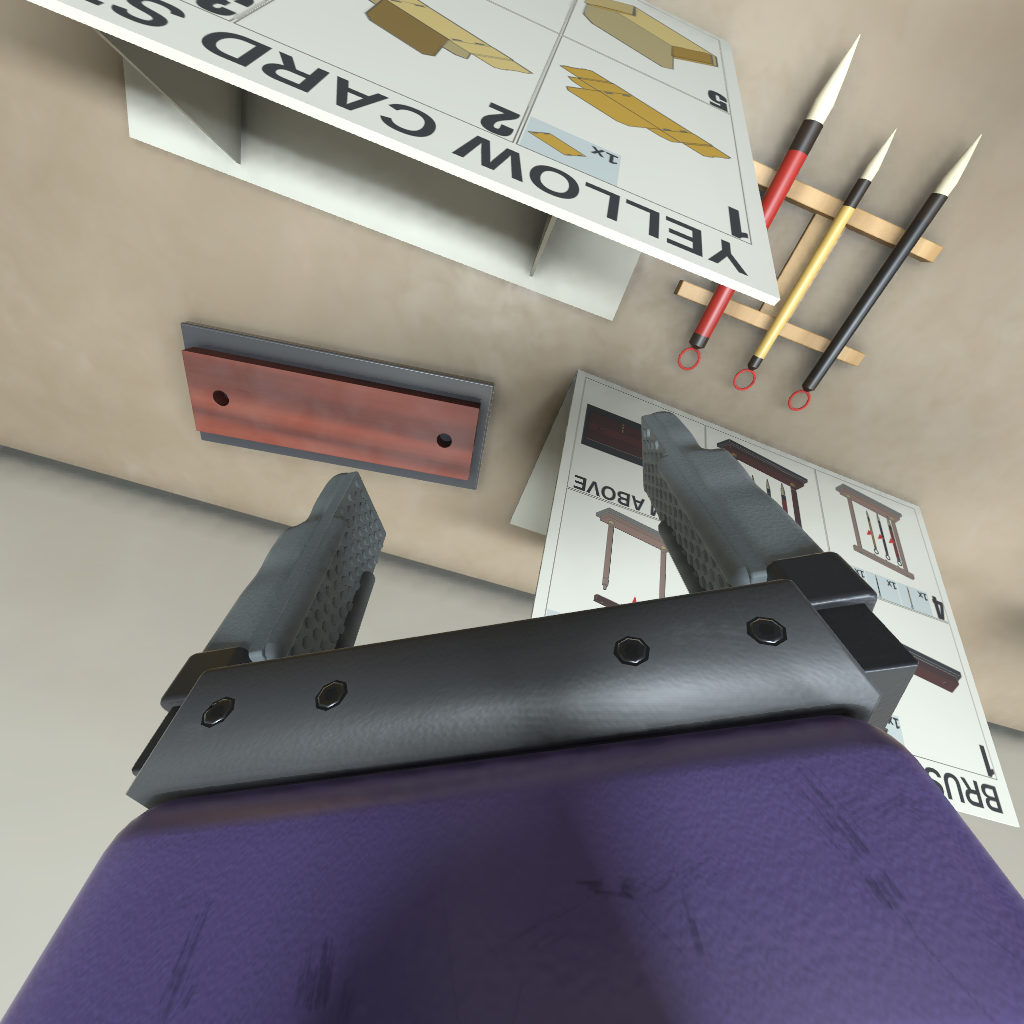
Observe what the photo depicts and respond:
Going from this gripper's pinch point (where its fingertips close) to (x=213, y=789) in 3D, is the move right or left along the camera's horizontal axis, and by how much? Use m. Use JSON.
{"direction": "left", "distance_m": 0.036}

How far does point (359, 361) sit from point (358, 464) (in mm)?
111

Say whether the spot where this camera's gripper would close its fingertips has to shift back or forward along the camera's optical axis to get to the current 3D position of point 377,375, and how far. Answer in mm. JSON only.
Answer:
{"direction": "forward", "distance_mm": 279}

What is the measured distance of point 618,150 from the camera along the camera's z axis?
0.183 metres

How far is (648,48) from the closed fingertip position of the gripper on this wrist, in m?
0.290

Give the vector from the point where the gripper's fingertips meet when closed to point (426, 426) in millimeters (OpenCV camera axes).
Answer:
(-82, -74, 285)

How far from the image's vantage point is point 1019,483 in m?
0.482

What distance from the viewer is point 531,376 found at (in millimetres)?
440

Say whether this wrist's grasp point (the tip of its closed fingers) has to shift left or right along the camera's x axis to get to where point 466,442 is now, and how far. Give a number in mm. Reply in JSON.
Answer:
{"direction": "left", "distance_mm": 43}

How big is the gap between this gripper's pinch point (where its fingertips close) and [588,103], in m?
0.181

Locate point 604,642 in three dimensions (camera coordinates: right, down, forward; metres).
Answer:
(0.013, 0.018, 0.062)

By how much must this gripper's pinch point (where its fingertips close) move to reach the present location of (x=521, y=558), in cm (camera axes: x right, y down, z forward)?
(1.5, 7.0, 40.2)

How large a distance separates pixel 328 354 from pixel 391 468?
0.128m

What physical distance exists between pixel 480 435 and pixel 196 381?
0.906ft

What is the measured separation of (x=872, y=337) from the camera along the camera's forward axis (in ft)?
1.351

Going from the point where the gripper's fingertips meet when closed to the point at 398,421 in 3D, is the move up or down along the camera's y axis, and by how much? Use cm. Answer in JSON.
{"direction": "up", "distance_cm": 7.8}

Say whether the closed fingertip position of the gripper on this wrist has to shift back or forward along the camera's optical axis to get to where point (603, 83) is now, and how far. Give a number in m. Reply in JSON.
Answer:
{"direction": "forward", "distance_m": 0.060}

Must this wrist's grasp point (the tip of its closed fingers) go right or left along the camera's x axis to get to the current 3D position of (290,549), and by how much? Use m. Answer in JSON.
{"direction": "left", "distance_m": 0.055}

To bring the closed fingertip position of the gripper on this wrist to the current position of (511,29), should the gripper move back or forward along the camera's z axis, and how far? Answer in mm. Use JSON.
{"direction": "forward", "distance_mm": 60}

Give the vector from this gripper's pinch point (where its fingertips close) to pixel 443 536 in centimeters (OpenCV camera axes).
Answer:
(-8.1, 4.2, 38.8)
